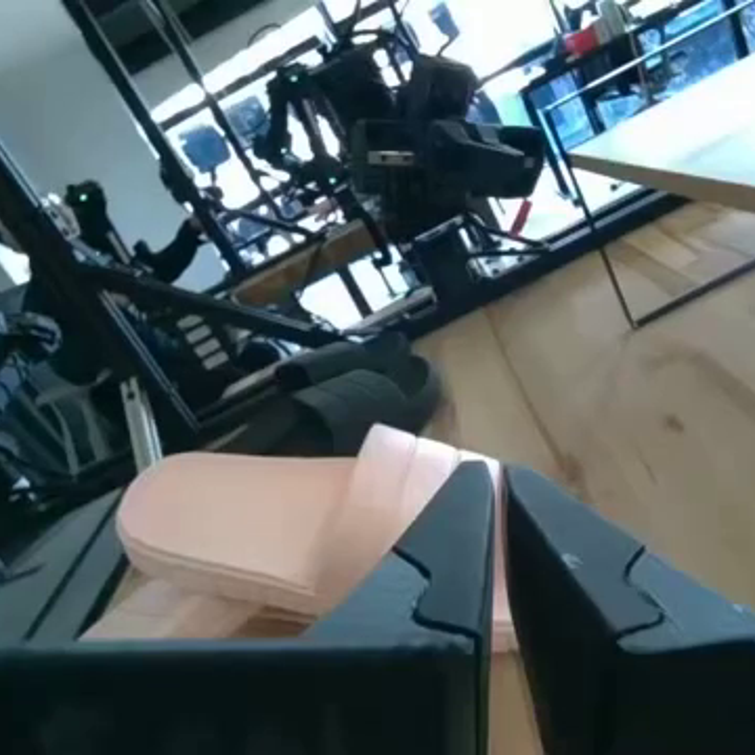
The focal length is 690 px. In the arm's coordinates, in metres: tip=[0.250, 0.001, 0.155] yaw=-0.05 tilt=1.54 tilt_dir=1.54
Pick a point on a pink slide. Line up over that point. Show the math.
Pink slide: pixel (254, 533)
Going straight down, the gripper lands: below the picture
Gap right in the picture ≈ -0.169 m
Gap up in the picture ≈ 0.207 m
Picture right, in the arm's axes = (cos(yaw), sin(yaw)) = (cos(-0.05), sin(-0.05)) = (0.999, -0.050)
Picture up, in the arm's axes = (-sin(yaw), cos(yaw)) = (0.050, 0.999)
Move = gap right · picture right + gap up · picture up = -0.169 · (0.999, -0.050) + 0.207 · (0.050, 0.999) = (-0.158, 0.215) m
Goal = tip + move = (0.250, 0.001) + (-0.158, 0.215) = (0.092, 0.216) m
Distance to move = √((-0.158)² + 0.215²) = 0.267 m
Lined up before the move (within 0.02 m)? 0.267 ≥ 0.02, so no
